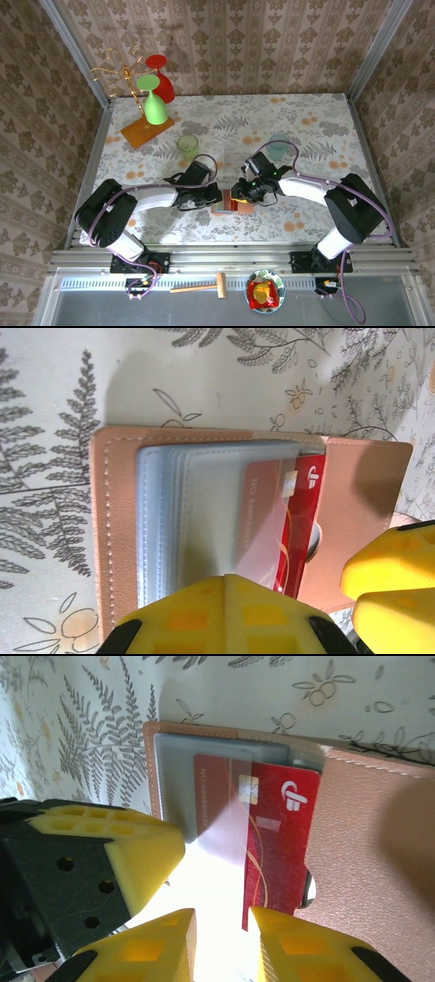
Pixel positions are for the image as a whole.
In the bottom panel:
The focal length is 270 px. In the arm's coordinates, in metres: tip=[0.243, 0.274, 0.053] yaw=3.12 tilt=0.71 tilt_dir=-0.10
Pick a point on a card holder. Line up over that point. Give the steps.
Card holder: at (367, 833)
Going straight down, the gripper lands at: (274, 873)
Gap right in the picture ~ 0.032 m
Gap up in the picture ~ 0.029 m
Picture right, in the arm's axes = (cos(yaw), sin(yaw)) = (cos(3.12), sin(3.12)) = (-1.000, 0.022)
Picture up, in the arm's axes = (-sin(yaw), cos(yaw)) = (-0.022, -1.000)
Move = gap right * picture right + gap up * picture up = 0.032 * (-1.000, 0.022) + 0.029 * (-0.022, -1.000) = (-0.033, -0.028) m
Goal = tip + move = (0.243, 0.274) + (-0.033, -0.028) = (0.210, 0.246) m
Distance to move = sqrt((-0.033)**2 + (-0.028)**2) = 0.043 m
Lined up to begin with (within 0.02 m)? 0.043 >= 0.02, so no
